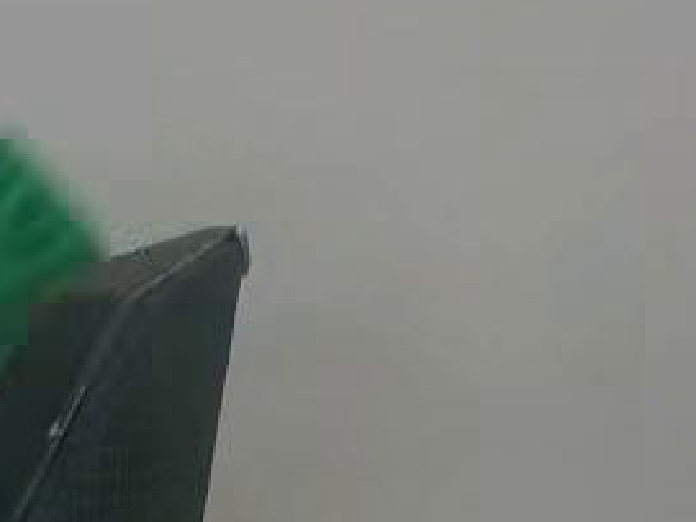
What distance separates the spot at pixel [139, 469] from the camera? 7.7 cm
What is the distance between the spot at pixel [139, 469] and the spot at pixel [55, 518], measured point to point? 1.2 cm
What depth does the camera see the spot at pixel [6, 181] at? 19.2 cm
I'd like the distance from the camera to the spot at pixel [55, 518]. 6.6 cm
distance the spot at pixel [119, 384] and the spot at pixel [6, 181] 13.0 cm
What's the depth to the spot at pixel [119, 384]? 7.3 cm
